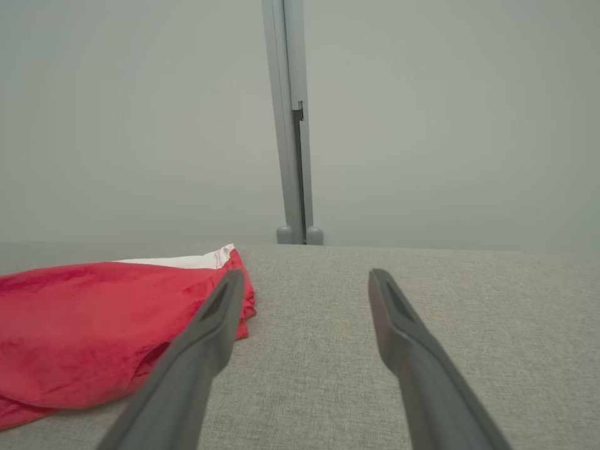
Which has the lower depth value, the surface at (61,361) or the garment at (57,325)? the surface at (61,361)
Which has the lower depth value, the surface at (47,387) or the surface at (283,112)? the surface at (47,387)
Which has the lower depth value, the surface at (502,185) or the surface at (544,56)? the surface at (544,56)
Could you work out the distance between the surface at (168,177) and the garment at (57,325)? Roughly is fine. about 563mm
